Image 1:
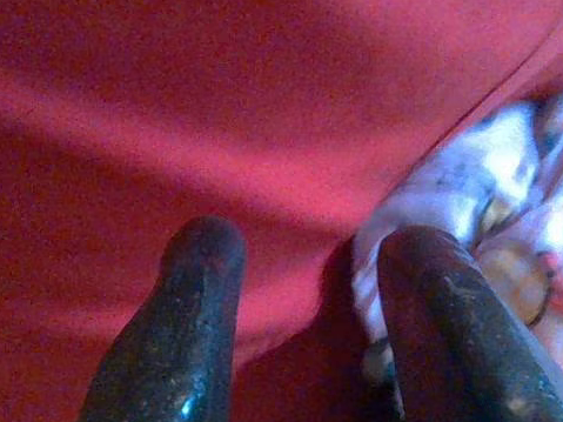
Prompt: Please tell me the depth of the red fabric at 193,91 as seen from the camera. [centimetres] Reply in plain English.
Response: The depth is 11.2 cm.

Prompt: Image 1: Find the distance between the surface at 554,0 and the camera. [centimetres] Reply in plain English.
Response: It's about 18.8 cm away.

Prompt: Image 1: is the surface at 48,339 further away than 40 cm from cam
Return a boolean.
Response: false

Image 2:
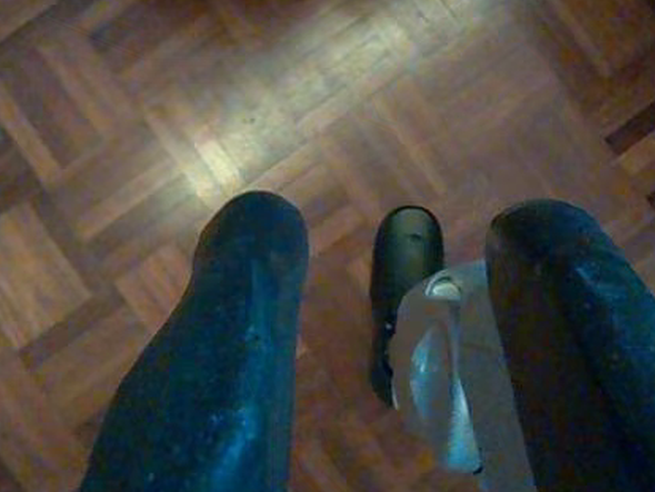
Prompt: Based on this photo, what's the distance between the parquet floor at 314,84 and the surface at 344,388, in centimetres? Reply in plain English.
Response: 31.2 cm

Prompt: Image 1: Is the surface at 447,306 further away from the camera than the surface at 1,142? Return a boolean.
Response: false

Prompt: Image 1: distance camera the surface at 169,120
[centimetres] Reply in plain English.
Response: Approximately 11.6 cm.

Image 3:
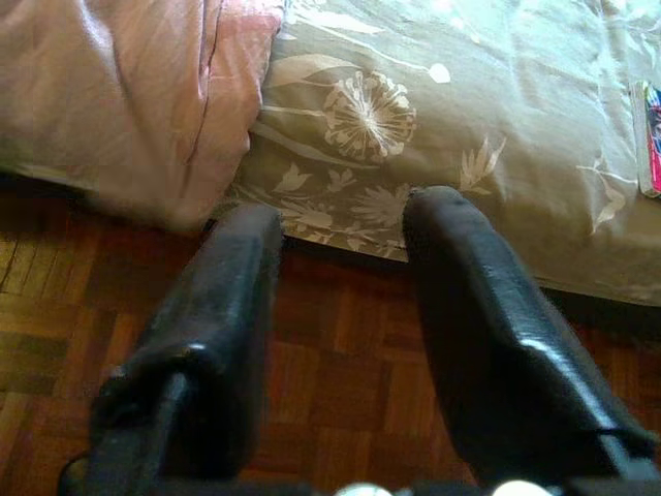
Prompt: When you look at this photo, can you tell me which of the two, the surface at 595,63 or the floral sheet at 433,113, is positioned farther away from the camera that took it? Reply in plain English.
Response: The surface at 595,63 is further away.

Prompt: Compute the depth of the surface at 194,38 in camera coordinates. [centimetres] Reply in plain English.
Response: About 33.2 cm from the camera.

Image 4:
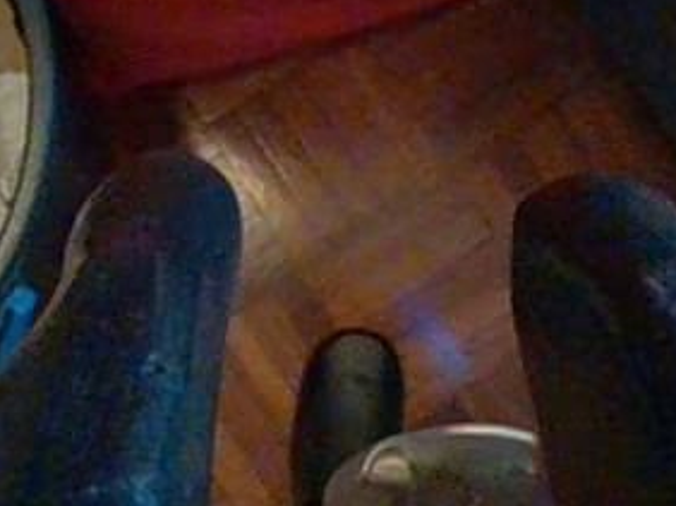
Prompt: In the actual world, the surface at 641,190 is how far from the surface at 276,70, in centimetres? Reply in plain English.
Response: 57.4 cm or so.

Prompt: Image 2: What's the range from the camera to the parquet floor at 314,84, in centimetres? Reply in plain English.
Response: 65.5 cm or so.

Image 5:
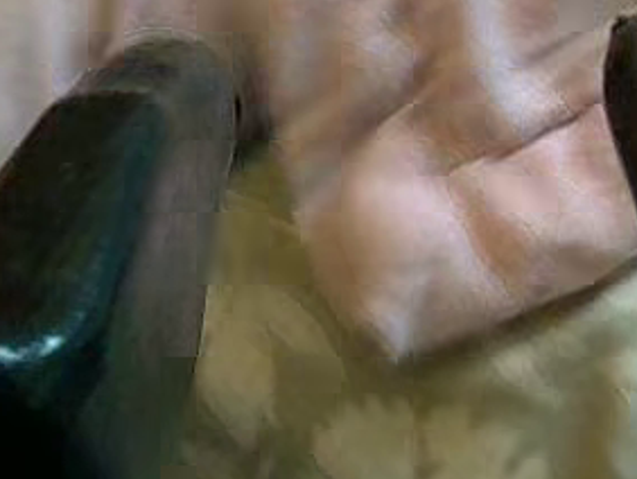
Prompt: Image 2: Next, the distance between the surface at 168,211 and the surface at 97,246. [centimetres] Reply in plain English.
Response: Roughly 8.2 cm in a straight line.

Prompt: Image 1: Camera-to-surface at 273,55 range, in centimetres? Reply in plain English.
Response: Looks like 11.5 cm.

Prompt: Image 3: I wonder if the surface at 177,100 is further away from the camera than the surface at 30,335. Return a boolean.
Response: false

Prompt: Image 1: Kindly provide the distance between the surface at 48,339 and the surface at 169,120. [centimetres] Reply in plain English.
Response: Roughly 11.0 cm in a straight line.

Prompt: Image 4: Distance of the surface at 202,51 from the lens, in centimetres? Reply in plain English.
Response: About 58.3 cm.

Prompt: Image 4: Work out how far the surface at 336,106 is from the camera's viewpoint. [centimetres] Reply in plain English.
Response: It's about 65.6 cm away.

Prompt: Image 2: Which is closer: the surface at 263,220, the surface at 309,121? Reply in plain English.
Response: The surface at 263,220 is nearer the lens.

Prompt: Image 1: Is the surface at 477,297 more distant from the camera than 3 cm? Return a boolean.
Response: true

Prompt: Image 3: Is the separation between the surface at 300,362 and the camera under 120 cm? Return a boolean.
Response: true

